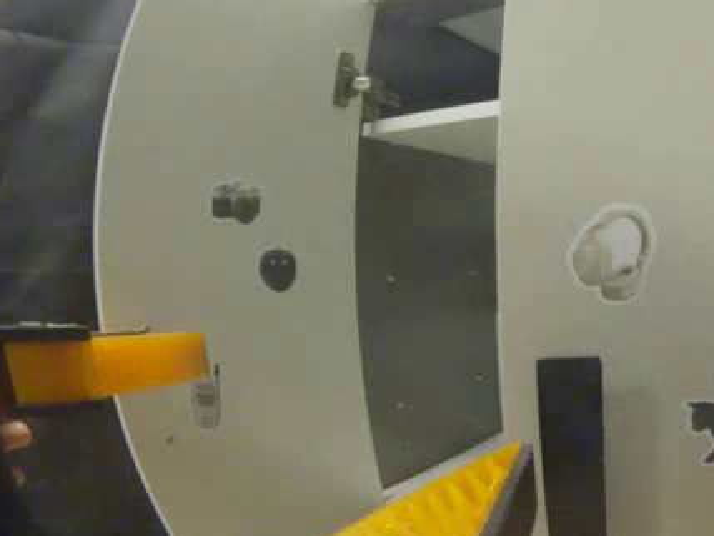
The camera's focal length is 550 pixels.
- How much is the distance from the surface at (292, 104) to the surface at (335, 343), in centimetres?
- About 25.4 cm
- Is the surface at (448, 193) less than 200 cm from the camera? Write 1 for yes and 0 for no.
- 1
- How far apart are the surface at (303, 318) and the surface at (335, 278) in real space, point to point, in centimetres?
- About 5.7 cm
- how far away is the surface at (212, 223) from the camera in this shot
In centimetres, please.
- About 43.6 cm
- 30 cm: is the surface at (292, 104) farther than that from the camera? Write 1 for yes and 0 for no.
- 1
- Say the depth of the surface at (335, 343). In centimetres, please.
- About 53.3 cm
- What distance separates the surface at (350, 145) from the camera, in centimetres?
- About 53.4 cm
